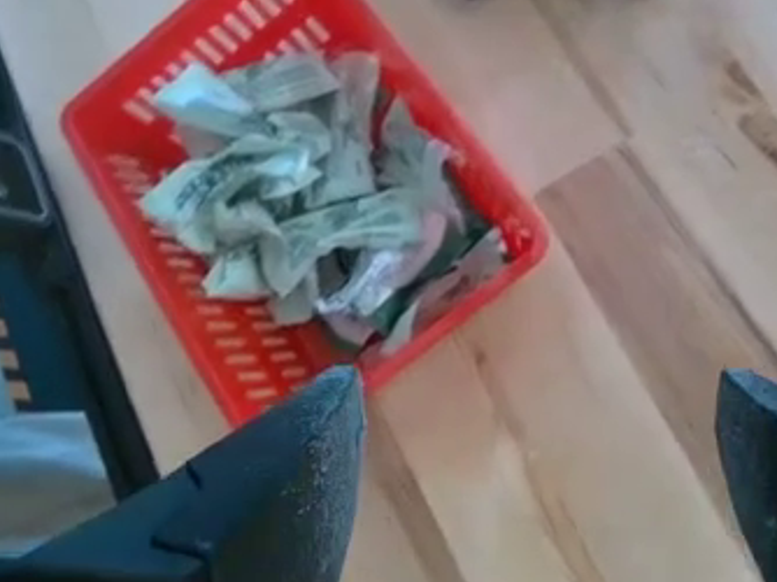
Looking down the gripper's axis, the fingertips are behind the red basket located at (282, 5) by 0.201 m.
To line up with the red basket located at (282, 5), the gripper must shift left.
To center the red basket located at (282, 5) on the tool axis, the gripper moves 0.084 m to the left and 0.048 m up.
